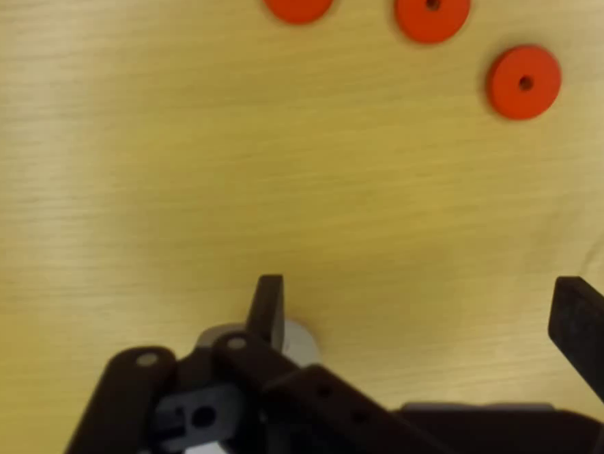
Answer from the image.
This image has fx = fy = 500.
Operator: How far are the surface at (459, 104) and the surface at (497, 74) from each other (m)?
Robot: 0.025 m
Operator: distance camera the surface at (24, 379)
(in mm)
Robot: 335 mm
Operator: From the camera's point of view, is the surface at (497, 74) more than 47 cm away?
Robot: No
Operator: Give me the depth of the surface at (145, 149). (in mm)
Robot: 284 mm
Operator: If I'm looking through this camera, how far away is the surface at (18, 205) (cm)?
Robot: 29.7 cm
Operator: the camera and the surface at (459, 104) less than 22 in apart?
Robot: Yes
